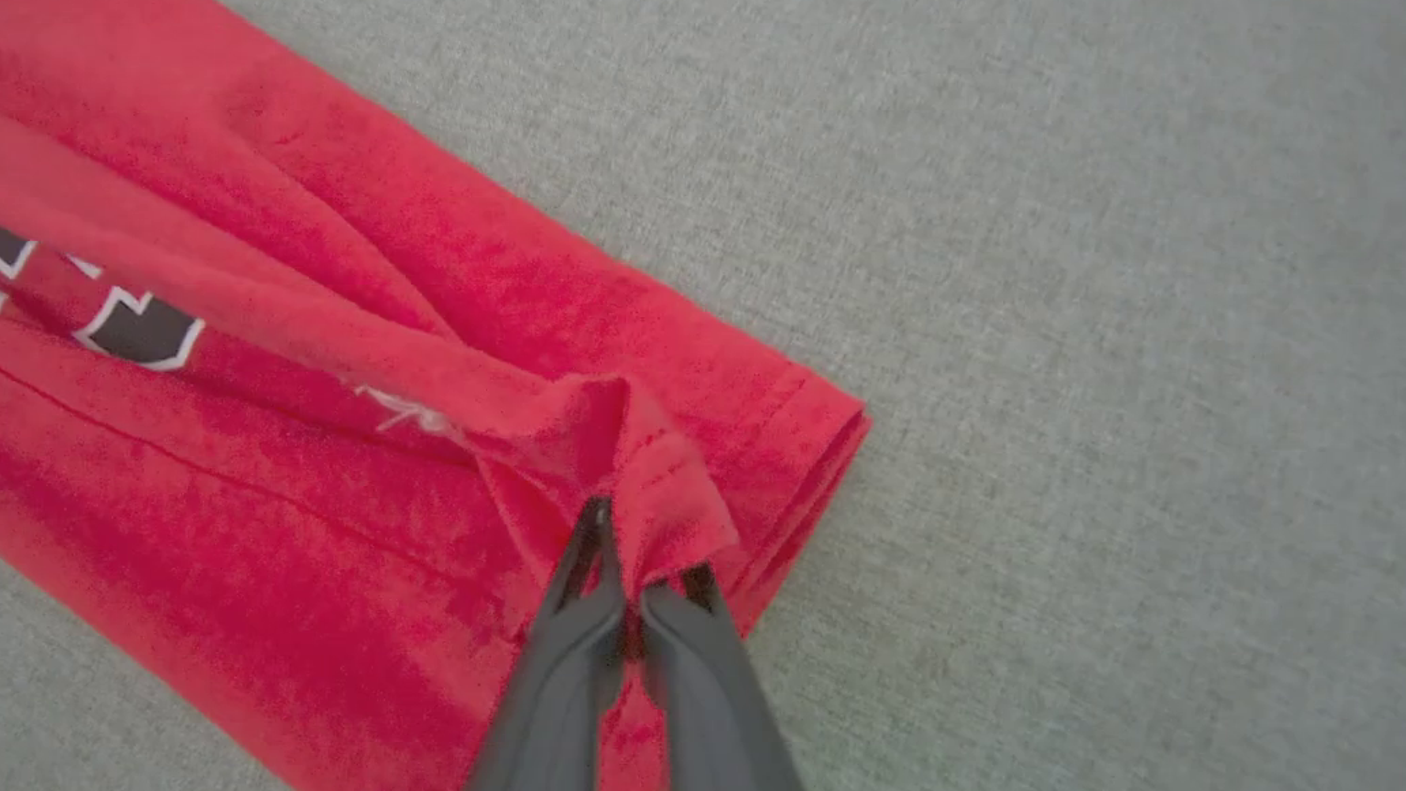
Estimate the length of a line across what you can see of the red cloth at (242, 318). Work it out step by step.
Real size ~ 13.9 cm
Opposite edges: (66, 604), (375, 105)
Size in the image = sqrt((375 - 66)**2 + (604 - 105)**2) = 587 px
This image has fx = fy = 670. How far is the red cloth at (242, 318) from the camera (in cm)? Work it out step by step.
Distance = focal length * real size / size in the image = 670 * 13.9 / 587 = 15.9 cm
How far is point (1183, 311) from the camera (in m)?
0.15
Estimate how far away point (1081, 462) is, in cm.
14.4
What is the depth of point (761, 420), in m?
0.14
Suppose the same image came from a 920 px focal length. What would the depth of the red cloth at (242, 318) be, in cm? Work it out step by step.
Distance = focal length * real size / size in the image = 920 * 13.9 / 587 = 21.8 cm
